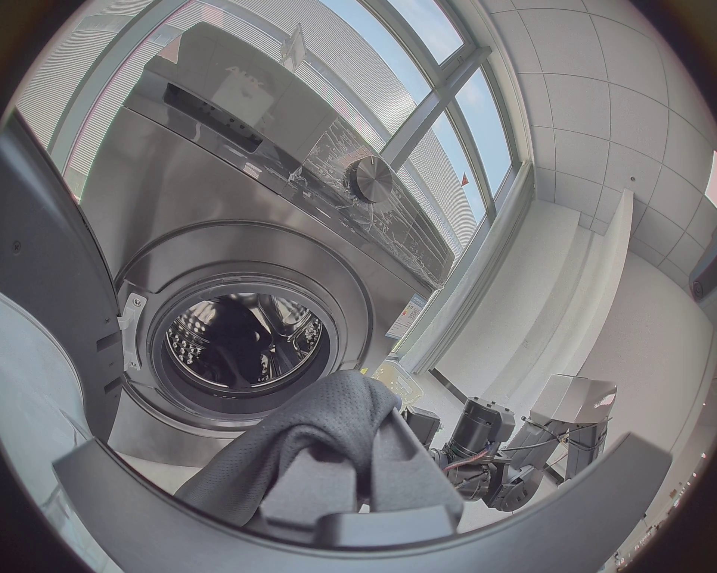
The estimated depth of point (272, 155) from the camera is 16 cm.
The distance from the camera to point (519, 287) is 193 cm.
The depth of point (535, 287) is 180 cm.
